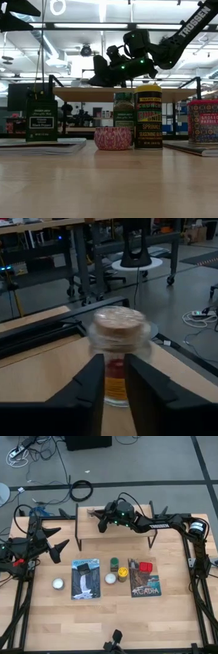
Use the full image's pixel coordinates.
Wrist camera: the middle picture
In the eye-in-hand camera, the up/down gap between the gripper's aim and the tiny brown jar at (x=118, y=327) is 20 millimetres up.
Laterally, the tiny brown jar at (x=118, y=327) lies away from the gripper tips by 2 millimetres to the right.
